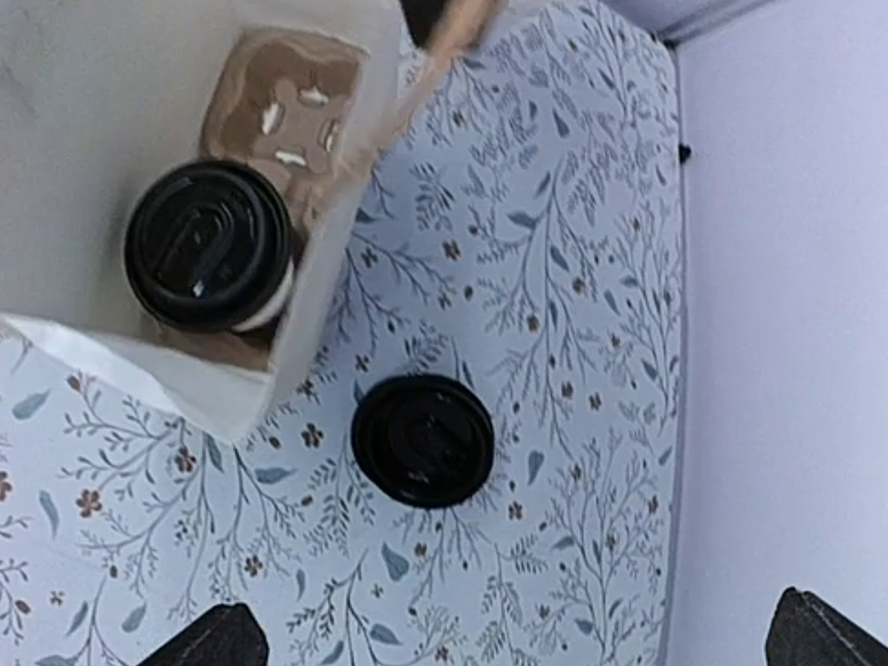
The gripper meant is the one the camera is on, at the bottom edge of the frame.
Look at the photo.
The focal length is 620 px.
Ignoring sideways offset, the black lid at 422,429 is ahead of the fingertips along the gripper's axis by 0.276 meters.
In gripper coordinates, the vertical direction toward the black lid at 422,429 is down.
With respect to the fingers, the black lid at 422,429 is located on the left.
